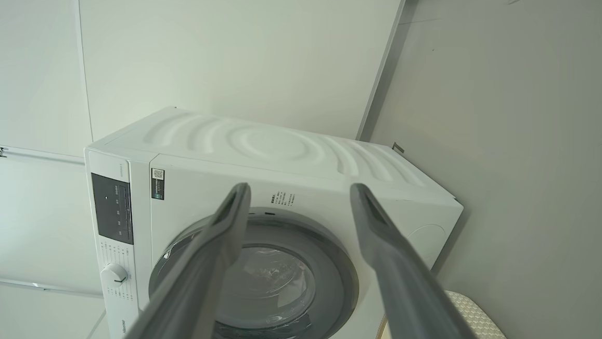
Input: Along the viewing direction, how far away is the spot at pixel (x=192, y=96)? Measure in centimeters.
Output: 97.6
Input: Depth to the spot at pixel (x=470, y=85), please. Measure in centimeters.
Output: 64.7
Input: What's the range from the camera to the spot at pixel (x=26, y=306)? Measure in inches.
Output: 50.3
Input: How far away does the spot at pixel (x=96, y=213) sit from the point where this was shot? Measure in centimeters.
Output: 47.8
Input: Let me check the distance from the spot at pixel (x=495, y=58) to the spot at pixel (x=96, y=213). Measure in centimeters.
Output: 91.2
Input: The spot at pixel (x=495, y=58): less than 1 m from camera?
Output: yes
